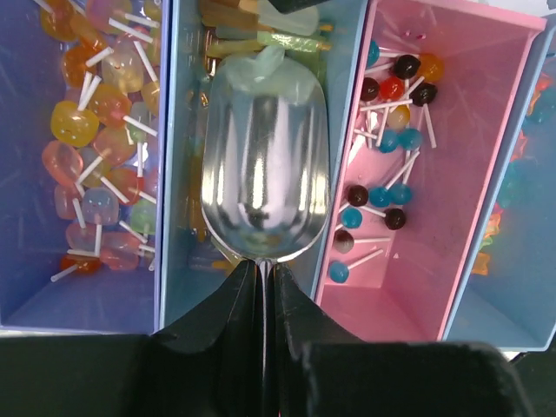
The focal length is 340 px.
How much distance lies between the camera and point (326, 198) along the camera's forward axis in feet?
0.48

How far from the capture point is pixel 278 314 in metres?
0.09

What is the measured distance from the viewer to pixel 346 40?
140 mm

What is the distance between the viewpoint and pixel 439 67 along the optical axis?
0.630 feet

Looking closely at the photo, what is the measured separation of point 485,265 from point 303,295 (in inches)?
7.34

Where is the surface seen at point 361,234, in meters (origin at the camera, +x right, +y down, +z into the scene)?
(0.052, 0.016, 0.227)

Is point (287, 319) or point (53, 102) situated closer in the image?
point (287, 319)

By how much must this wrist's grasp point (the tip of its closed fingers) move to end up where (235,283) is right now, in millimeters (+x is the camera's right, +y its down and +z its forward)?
(-8, 0, -33)

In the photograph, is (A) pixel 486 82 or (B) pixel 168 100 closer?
(B) pixel 168 100

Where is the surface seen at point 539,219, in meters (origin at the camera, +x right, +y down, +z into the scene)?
(0.157, 0.005, 0.205)

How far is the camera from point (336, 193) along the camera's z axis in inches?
5.90

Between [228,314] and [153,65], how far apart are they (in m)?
0.15

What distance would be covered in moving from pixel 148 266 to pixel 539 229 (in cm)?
24.4

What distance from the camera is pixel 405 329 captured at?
7.81 inches

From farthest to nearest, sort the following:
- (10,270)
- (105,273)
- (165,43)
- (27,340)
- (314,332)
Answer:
(105,273)
(10,270)
(165,43)
(314,332)
(27,340)

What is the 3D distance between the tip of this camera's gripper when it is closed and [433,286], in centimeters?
9.7

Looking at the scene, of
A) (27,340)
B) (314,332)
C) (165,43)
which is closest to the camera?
(27,340)

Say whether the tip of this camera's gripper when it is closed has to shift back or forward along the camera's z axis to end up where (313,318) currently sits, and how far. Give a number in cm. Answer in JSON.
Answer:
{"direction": "back", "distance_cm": 5.9}

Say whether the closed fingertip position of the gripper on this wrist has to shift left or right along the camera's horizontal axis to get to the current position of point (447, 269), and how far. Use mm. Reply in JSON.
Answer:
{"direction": "right", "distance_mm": 92}

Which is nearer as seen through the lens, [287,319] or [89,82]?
[287,319]

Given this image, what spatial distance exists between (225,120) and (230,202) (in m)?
0.04

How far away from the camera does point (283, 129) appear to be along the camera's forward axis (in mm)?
141

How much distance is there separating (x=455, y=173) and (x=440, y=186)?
1.2 centimetres

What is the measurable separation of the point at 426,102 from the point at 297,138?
0.343ft

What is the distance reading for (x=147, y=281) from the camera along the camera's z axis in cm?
20.5

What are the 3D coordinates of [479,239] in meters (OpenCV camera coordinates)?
(0.094, 0.013, 0.161)

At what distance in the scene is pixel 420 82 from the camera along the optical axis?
197 millimetres
